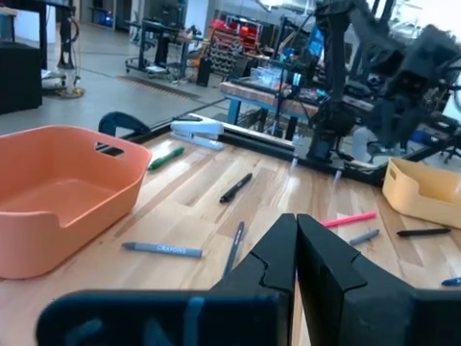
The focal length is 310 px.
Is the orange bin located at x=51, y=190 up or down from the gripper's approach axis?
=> down
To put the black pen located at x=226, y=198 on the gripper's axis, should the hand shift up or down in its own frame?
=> down
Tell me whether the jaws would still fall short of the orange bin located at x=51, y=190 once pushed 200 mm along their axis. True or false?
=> true
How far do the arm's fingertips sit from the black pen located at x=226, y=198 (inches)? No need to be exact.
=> 16 in
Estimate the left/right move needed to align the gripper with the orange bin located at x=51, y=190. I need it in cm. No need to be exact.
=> left by 30 cm
